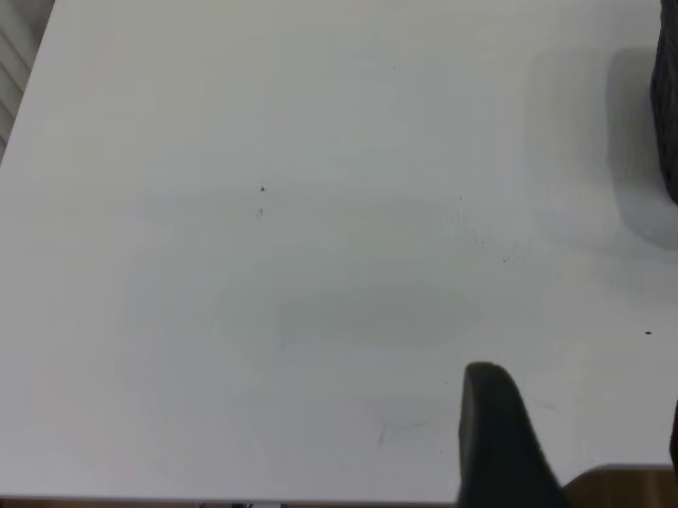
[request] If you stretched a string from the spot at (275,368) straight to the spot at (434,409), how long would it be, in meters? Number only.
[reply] 0.109
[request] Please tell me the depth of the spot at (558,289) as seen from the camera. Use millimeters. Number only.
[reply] 463
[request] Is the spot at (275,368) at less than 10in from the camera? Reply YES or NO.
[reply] NO.
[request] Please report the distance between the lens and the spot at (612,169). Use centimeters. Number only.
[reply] 50.9
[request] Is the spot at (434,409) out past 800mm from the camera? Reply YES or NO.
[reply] NO.
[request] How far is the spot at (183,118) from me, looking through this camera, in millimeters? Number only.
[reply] 538
